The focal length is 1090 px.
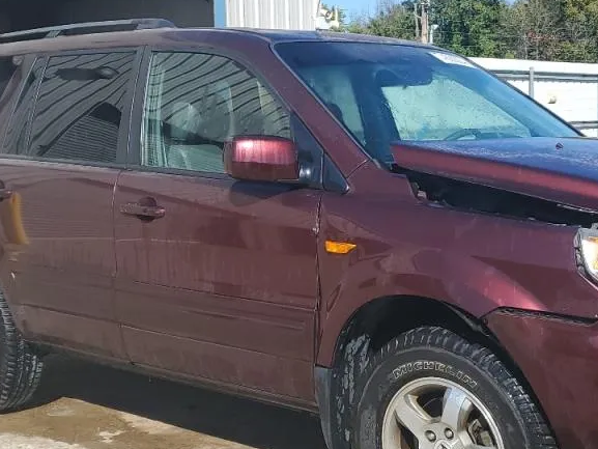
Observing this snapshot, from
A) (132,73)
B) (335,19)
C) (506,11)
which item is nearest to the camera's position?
(132,73)

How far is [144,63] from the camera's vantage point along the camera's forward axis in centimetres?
495

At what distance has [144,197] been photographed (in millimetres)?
4684

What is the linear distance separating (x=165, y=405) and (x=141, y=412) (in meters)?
0.16

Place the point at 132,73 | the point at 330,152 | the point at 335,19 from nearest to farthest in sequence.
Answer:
the point at 330,152, the point at 132,73, the point at 335,19

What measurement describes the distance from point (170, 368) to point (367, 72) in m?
1.53

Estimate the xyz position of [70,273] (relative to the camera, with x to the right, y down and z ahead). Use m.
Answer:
(-1.05, 0.22, 5.06)

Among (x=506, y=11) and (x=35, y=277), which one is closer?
(x=35, y=277)

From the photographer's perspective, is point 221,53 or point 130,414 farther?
point 130,414

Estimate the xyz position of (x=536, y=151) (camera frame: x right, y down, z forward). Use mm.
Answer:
(887, -271, 4023)

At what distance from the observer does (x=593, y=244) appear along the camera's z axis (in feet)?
11.1

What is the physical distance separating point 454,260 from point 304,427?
218 centimetres

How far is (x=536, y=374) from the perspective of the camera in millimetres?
3417

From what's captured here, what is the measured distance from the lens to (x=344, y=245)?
12.8 feet

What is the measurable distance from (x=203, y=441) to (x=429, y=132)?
1932 millimetres

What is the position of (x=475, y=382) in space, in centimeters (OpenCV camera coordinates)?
(58, 52, 356)

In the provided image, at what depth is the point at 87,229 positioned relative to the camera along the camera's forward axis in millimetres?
4954

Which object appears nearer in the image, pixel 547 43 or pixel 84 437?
pixel 84 437

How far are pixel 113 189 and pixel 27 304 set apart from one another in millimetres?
889

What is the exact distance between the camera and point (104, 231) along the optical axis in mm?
4869

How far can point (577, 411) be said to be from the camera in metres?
3.35

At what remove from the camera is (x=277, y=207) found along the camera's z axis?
416cm

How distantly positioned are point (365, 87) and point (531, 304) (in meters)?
1.46
